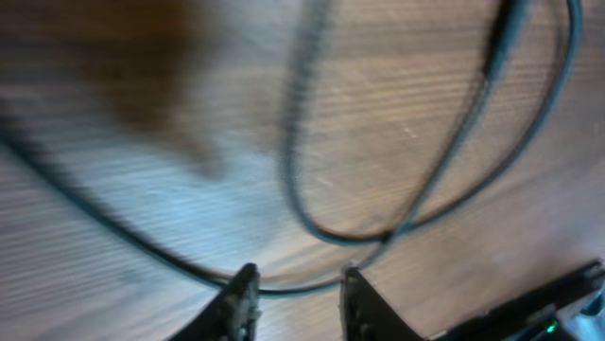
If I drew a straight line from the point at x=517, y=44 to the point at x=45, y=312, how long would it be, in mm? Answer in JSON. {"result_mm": 212}
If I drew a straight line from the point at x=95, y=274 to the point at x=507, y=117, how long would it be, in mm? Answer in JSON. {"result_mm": 194}
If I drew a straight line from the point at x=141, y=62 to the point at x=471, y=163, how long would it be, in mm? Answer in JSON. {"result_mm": 158}
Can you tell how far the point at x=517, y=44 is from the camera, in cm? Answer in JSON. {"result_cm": 12.8}
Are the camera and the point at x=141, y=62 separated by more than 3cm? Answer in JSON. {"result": true}
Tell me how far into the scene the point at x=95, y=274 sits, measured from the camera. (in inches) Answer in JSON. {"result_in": 4.3}
